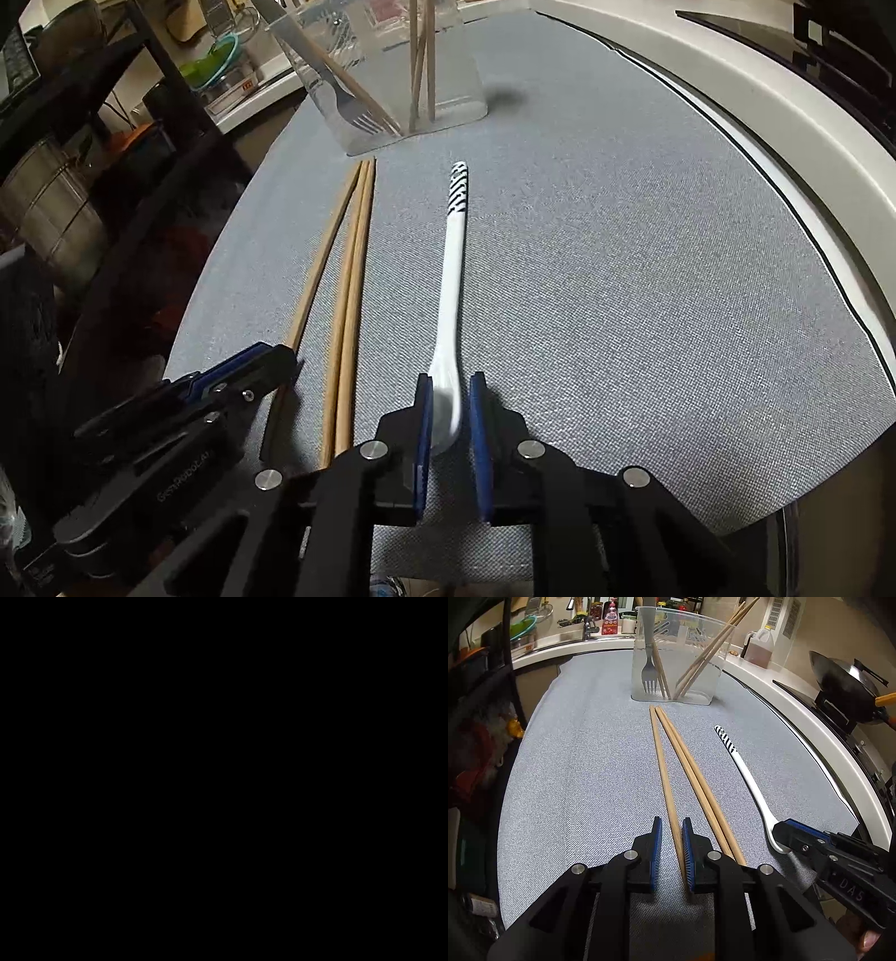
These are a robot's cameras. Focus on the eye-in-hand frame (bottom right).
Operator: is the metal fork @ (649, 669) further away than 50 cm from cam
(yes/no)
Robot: No.
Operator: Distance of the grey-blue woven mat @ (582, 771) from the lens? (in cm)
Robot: Around 14.9 cm.
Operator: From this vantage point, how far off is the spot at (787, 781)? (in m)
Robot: Around 0.194 m.
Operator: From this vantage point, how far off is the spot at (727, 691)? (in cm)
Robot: Around 35.5 cm.
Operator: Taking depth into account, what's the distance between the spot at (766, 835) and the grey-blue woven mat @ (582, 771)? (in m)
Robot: Around 0.184 m.
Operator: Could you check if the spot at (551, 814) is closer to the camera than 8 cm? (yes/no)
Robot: No.
